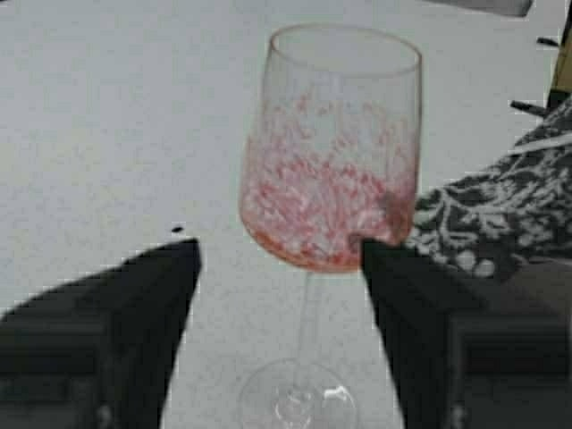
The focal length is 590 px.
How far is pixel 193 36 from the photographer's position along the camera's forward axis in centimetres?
92.2

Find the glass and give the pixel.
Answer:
(331, 180)

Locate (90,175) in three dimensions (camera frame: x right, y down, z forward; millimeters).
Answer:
(-181, -51, 549)

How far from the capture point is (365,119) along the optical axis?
0.709 feet

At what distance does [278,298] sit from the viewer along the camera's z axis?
42.1cm

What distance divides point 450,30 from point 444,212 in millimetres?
683

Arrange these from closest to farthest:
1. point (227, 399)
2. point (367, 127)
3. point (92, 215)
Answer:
point (367, 127) → point (227, 399) → point (92, 215)

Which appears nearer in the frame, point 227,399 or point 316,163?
point 316,163

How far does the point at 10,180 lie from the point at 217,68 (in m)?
0.358

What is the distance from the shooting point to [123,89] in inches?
28.49

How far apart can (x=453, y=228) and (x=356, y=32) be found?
24.2 centimetres

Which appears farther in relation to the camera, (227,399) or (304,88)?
(227,399)

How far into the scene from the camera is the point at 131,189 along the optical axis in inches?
20.96

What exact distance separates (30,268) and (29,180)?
0.433ft

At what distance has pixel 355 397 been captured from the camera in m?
0.354

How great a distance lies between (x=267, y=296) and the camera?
423 mm

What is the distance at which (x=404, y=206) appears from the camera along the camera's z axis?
0.795 ft

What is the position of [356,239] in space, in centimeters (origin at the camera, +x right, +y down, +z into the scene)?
(2.7, 0.3, 23.7)
